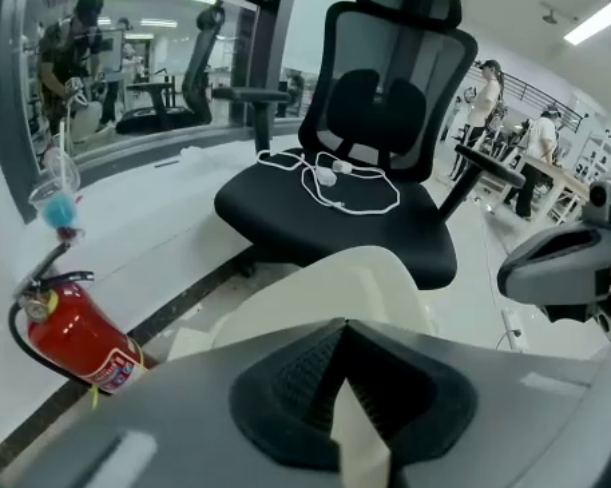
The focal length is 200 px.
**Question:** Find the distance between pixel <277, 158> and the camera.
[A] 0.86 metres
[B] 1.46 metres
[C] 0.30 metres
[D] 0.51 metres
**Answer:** [D] 0.51 metres

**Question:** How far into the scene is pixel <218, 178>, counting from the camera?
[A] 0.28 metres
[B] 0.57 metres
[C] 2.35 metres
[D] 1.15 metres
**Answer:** [B] 0.57 metres

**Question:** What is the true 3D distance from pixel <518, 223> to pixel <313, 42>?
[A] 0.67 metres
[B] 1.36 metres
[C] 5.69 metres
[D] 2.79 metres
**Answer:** [D] 2.79 metres

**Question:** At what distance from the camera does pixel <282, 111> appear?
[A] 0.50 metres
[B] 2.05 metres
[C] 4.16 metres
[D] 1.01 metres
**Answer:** [D] 1.01 metres

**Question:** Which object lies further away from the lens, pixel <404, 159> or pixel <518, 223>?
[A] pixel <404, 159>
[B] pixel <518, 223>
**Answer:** [B] pixel <518, 223>

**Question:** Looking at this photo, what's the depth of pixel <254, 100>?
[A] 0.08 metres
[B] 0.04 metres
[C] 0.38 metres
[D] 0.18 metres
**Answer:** [C] 0.38 metres

